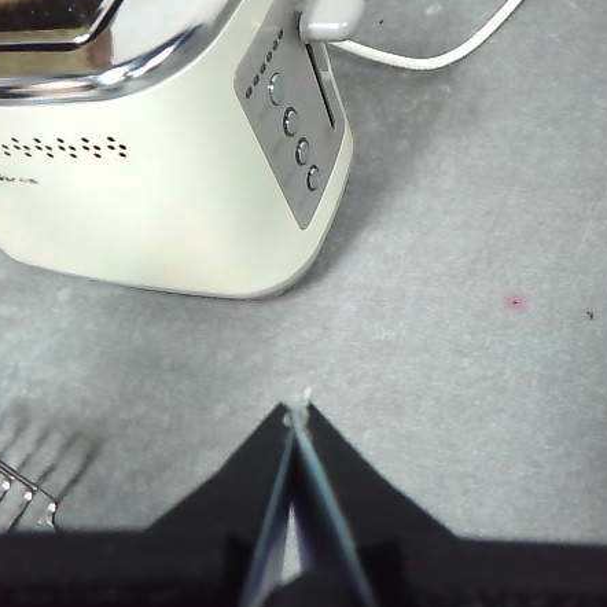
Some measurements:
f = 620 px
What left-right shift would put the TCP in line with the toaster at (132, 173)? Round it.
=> left by 8 cm
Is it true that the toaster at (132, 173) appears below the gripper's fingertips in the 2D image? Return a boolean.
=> false
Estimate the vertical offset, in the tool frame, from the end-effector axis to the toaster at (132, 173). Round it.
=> up by 2 cm
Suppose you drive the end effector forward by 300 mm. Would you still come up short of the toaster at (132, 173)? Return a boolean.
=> false
